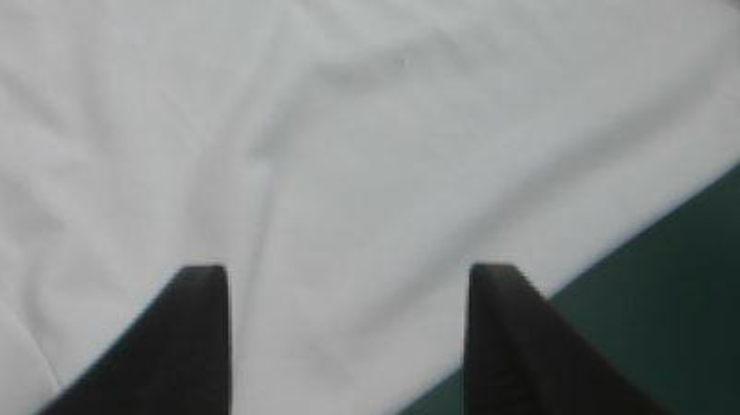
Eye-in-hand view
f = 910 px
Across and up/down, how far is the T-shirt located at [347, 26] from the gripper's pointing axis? right 2 mm / down 54 mm
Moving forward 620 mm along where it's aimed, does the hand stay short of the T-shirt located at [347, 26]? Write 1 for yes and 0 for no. 0
